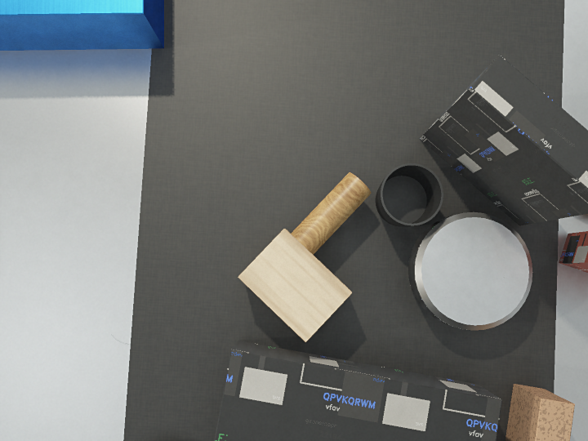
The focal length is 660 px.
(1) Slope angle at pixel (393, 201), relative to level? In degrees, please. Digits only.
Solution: 0
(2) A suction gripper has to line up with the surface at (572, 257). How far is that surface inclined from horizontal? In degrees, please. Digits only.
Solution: 90
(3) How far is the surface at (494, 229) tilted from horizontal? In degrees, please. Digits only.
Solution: 0
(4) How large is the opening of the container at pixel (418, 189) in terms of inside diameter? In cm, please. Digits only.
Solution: 4
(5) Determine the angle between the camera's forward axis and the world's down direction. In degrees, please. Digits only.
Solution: 4
